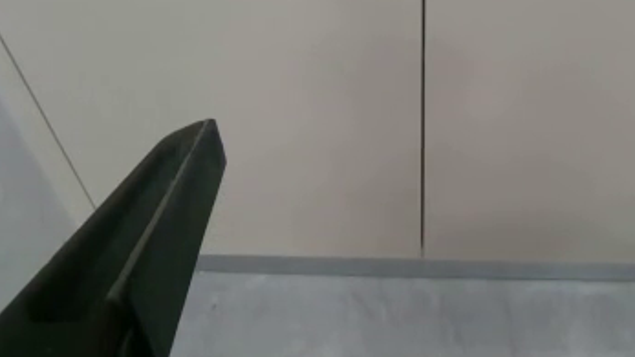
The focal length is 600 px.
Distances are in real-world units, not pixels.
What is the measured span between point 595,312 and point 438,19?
0.489m

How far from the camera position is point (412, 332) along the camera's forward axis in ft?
2.561

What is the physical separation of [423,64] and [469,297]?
39.7 centimetres

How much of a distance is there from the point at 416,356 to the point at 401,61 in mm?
410

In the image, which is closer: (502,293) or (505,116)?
(505,116)

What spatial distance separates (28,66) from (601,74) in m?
0.538

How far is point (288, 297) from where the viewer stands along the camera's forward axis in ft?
2.788

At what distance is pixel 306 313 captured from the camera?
32.56 inches

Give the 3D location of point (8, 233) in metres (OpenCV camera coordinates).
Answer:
(-0.318, 0.057, 0.661)

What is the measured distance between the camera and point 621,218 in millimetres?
625

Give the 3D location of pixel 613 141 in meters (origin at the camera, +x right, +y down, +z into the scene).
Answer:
(0.294, -0.036, 0.551)

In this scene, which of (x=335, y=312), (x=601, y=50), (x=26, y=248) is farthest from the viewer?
(x=335, y=312)

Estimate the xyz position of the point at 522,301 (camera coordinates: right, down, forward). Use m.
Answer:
(0.280, 0.169, 0.781)

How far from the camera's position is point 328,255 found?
74.5 cm

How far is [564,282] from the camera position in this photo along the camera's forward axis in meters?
0.788

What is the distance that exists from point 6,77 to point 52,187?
0.153m

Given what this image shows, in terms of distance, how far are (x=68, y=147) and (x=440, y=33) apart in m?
0.418

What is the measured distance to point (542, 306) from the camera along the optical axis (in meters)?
0.769

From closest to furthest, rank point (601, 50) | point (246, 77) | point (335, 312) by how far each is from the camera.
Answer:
point (601, 50)
point (246, 77)
point (335, 312)

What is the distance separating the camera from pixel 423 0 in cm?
48.6

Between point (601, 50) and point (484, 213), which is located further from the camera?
point (484, 213)

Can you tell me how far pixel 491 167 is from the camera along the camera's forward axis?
0.602 m

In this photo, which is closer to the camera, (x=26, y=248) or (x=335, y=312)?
(x=26, y=248)
